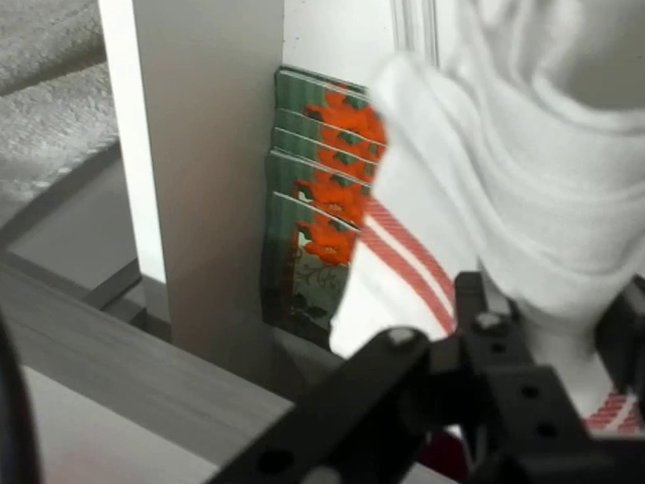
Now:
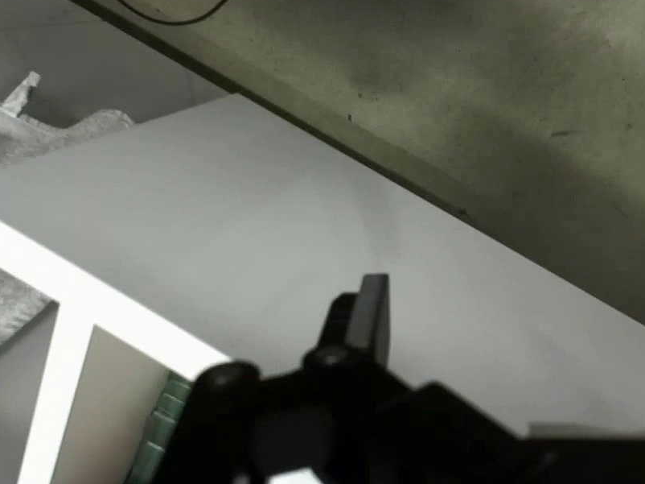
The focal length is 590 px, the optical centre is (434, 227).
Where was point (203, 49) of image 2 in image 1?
out of view
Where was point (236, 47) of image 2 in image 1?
out of view
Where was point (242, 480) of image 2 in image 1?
on the gripper
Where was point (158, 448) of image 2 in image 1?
[287, 197]
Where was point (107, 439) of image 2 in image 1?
[217, 152]
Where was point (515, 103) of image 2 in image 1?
out of view
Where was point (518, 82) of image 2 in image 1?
out of view
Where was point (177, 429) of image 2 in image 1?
on the gripper
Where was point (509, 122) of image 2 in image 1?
out of view
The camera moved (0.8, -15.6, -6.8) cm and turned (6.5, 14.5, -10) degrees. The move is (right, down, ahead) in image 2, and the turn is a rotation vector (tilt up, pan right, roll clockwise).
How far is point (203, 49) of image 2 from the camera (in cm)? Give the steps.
Match in image 1: out of view, so can't triangulate
Depth ≈ 109.8 cm
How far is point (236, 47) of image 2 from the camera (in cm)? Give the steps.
Match in image 1: out of view, so can't triangulate
Depth ≈ 108.5 cm
